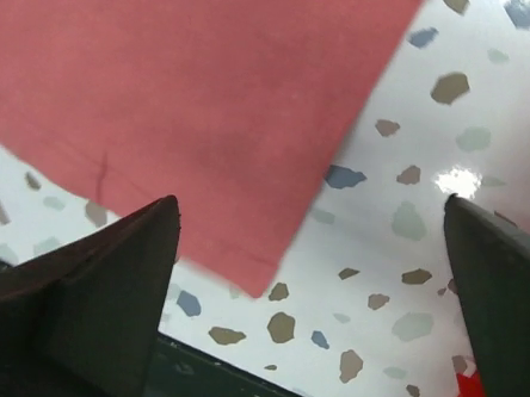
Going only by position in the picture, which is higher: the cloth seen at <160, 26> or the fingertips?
the cloth seen at <160, 26>
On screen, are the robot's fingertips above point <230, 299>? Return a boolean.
true
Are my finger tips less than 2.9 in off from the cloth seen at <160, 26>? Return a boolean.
false
